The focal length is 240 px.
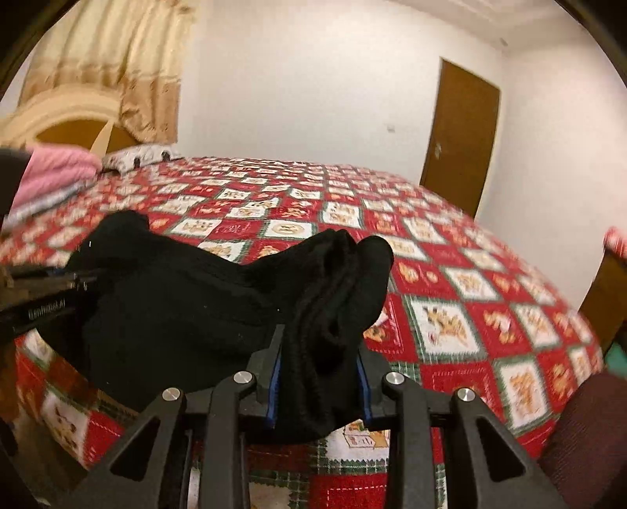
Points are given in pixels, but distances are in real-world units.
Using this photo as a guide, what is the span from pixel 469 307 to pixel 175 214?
52.7 centimetres

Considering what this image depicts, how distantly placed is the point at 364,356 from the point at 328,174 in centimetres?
108.0

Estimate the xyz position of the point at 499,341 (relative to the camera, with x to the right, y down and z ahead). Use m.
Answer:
(0.218, 0.085, 0.216)

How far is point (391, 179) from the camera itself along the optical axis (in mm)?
1125

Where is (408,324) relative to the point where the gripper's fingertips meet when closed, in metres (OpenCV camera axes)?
(0.094, 0.020, 0.102)

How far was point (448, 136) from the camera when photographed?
2.035 m

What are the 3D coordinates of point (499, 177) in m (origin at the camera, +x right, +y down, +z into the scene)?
(2.132, -1.075, 2.056)

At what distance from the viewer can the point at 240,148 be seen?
82.55 inches

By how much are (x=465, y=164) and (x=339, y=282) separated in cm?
293.0

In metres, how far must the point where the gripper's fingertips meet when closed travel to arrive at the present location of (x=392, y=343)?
0.111

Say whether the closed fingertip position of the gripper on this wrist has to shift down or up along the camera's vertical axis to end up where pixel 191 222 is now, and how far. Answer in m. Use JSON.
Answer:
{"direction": "up", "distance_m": 0.123}

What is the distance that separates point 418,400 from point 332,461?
10.9 cm

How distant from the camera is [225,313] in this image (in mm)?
142

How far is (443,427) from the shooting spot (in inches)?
2.35

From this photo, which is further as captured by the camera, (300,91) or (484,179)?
(484,179)

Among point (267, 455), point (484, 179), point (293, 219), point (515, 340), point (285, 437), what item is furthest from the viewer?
point (484, 179)

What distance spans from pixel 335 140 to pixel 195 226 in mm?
2148

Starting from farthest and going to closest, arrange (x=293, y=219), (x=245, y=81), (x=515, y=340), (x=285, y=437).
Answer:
1. (x=245, y=81)
2. (x=293, y=219)
3. (x=515, y=340)
4. (x=285, y=437)

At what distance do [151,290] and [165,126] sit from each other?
6.522 ft

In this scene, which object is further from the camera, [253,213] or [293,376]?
[253,213]

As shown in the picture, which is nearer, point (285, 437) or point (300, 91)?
point (285, 437)

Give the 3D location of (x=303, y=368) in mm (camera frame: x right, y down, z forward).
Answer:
(-5, 41, 94)

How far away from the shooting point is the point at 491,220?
2240 millimetres

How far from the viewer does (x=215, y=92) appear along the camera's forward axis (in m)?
1.759

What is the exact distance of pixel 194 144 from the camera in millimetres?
2008

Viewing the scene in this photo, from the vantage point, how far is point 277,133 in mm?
2053

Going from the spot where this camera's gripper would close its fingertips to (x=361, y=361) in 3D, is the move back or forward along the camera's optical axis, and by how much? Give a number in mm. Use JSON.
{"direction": "back", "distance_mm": 42}
